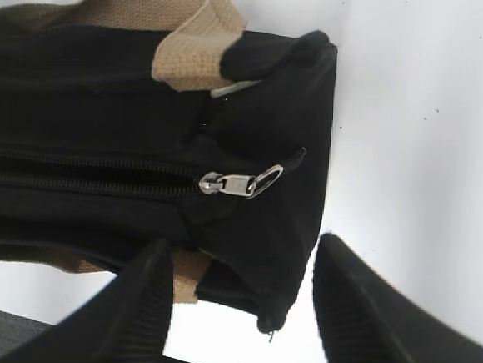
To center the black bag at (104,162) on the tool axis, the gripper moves 5 cm left and 2 cm up.
